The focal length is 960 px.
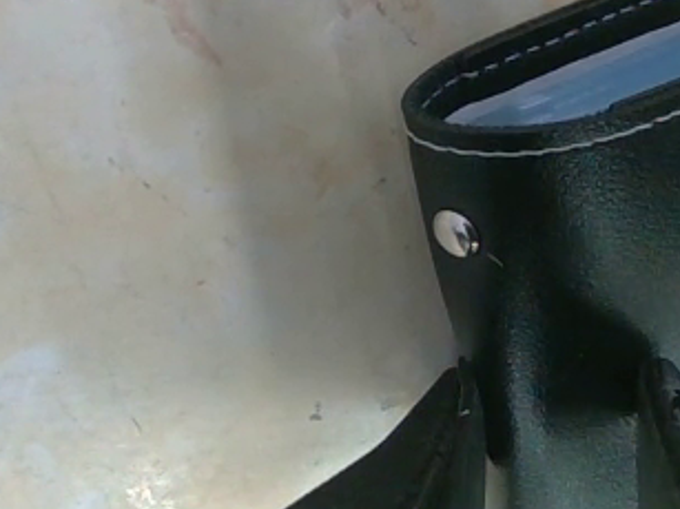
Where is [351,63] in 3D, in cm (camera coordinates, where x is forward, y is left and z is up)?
(12.2, -0.2, 2.4)

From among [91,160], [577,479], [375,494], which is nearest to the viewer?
[375,494]

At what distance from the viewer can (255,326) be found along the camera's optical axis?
13.6 cm

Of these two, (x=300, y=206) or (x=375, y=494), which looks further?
(x=300, y=206)

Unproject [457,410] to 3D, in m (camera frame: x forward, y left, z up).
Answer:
(0.120, -0.015, -0.020)

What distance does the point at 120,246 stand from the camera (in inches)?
4.92

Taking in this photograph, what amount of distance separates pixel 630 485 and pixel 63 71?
102 mm

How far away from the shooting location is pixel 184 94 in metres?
0.118

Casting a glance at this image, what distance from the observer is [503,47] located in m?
0.124

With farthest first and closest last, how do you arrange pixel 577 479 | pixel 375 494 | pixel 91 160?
pixel 577 479 → pixel 91 160 → pixel 375 494

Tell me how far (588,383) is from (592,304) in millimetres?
14

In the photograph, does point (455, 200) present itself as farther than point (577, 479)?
No

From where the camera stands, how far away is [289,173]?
127 mm

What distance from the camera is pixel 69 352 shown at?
0.129 m

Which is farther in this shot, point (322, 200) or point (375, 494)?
point (322, 200)

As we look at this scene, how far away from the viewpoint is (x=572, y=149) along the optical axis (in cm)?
11.5

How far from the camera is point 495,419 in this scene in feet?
0.459

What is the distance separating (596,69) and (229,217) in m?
0.051

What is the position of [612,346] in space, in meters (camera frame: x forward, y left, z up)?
(0.134, -0.039, -0.013)

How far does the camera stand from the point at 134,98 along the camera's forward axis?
11.7 cm

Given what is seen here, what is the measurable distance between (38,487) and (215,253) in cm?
3.9

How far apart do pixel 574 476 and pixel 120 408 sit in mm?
66

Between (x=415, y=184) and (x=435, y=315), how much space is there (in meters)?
0.022
